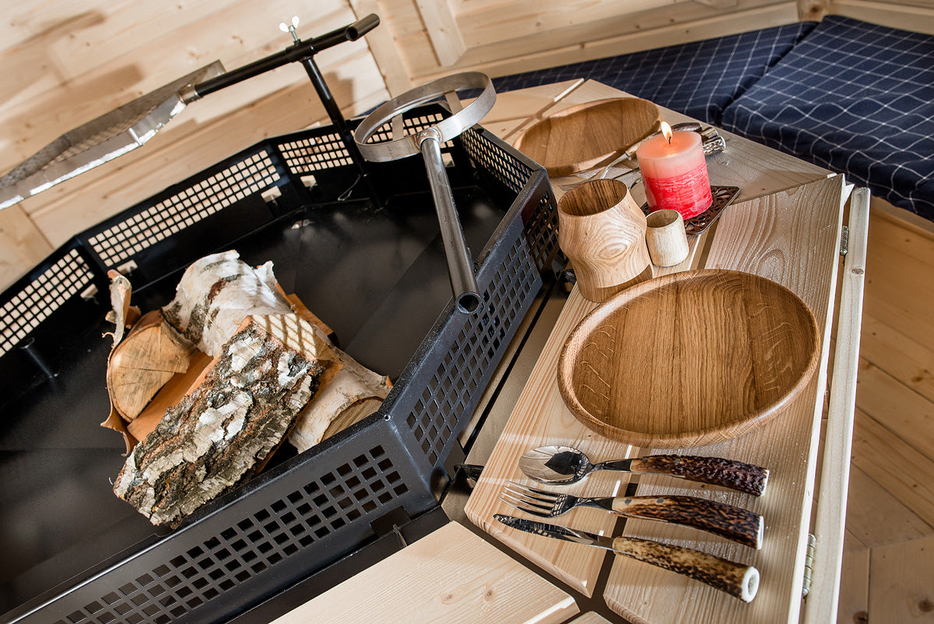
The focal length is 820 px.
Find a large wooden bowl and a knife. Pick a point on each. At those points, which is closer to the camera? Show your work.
Large wooden bowl: at (688, 360), depth ≈ 78.7 cm
Knife: at (655, 557), depth ≈ 62.4 cm
Comparison: 62.4 < 78.7
Answer: knife
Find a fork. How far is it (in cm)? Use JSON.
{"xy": [647, 510], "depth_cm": 64.9}
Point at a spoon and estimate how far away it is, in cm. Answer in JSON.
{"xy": [650, 464], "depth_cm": 67.5}
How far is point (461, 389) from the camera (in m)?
0.83
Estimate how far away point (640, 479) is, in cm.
70.2
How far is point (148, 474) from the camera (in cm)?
87.4
